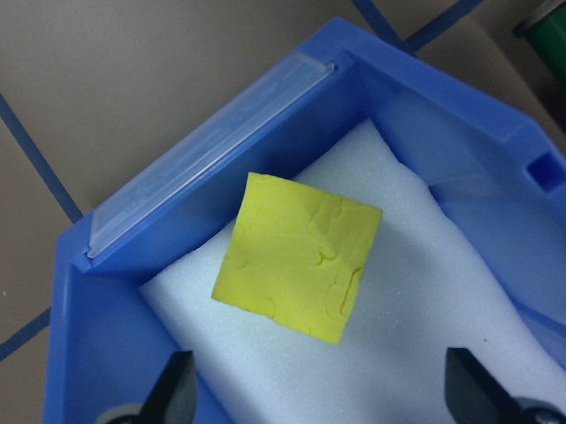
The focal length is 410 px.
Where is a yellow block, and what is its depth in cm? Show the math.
Location: (299, 255)
Edges: (276, 322), (317, 189)
Apparent size = sqrt((317 - 276)^2 + (322 - 189)^2) = 139 px
Actual size: about 6.0 cm
Distance from the camera = focal length * actual size / apparent size = 410 * 6.0 / 139 = 17.7 cm
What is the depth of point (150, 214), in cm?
20.8
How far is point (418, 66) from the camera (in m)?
0.16
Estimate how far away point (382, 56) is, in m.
0.17
